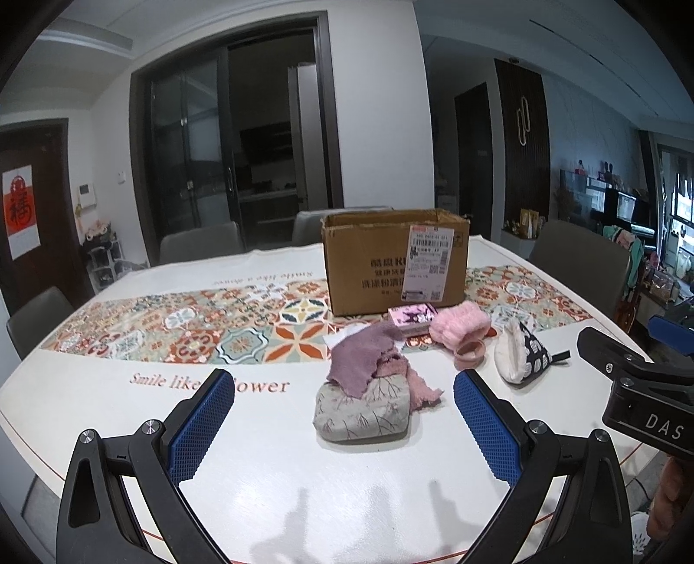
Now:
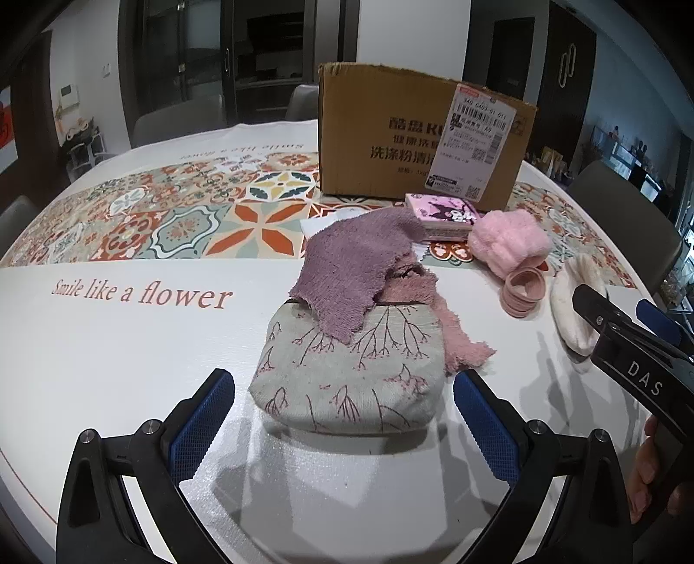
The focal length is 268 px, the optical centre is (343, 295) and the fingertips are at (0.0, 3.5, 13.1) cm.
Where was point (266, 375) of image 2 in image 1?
[321, 415]
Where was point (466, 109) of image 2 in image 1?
[419, 241]
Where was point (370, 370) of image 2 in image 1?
[372, 406]
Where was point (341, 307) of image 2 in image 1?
[354, 381]
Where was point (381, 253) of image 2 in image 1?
[374, 350]
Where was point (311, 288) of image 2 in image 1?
[337, 373]
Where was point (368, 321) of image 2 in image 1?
[369, 386]
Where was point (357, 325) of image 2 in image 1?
[364, 389]
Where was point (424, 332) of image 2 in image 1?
[399, 387]
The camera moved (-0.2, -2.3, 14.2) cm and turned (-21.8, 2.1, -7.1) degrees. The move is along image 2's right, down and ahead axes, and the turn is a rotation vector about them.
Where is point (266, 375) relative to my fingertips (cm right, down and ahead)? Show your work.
Match in image 1: (321, 415)
Lens distortion: too large to triangulate
Depth ≈ 11.8 cm
Right of the camera ≈ -3.6 cm
Down from the camera ≈ 3.8 cm
Offset = (right, down, depth) − fingertips = (-3.6, 3.8, 11.8) − (0.0, 3.5, 13.1) = (-3.6, 0.3, -1.3) cm
Between the fingers? maybe
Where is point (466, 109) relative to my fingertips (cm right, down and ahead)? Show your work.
Match in image 1: (419, 241)
Lens distortion: too large to triangulate
Depth ≈ 19.4 cm
Right of the camera ≈ 12.1 cm
Down from the camera ≈ -18.2 cm
Offset = (right, down, depth) − fingertips = (12.1, -18.2, 19.4) − (0.0, 3.5, 13.1) = (12.1, -21.7, 6.3) cm
Between the fingers? no
